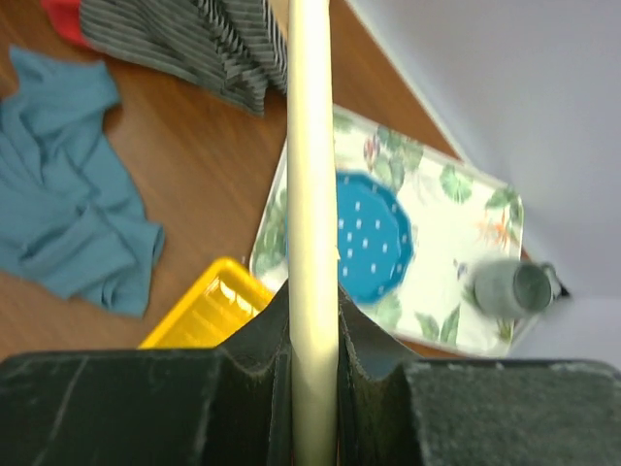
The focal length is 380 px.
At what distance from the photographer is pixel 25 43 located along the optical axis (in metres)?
0.471

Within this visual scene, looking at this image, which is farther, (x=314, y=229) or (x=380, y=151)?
(x=380, y=151)

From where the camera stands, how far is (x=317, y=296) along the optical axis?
0.283 feet

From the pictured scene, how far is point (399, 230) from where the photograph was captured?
58.1 centimetres

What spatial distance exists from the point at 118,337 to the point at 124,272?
7.9cm

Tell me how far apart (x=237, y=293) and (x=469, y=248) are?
393mm

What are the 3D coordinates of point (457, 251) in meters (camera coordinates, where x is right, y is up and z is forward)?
(0.231, -0.021, 0.633)

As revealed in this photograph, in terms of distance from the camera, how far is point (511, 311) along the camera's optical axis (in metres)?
0.566

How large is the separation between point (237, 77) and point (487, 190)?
46.6 centimetres

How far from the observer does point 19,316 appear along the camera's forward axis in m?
0.420

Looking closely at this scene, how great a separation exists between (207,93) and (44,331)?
364 millimetres

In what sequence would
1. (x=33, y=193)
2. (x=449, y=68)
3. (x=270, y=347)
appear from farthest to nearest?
(x=449, y=68) → (x=33, y=193) → (x=270, y=347)

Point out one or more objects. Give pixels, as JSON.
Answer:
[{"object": "hanger", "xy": [312, 146]}]

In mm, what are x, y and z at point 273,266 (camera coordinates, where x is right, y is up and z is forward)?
(-61, -37, 522)

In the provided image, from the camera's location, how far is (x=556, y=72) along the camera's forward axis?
0.529 metres

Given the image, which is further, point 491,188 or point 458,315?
point 491,188

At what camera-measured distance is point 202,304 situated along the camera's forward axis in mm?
471

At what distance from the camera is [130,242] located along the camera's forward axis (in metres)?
0.440
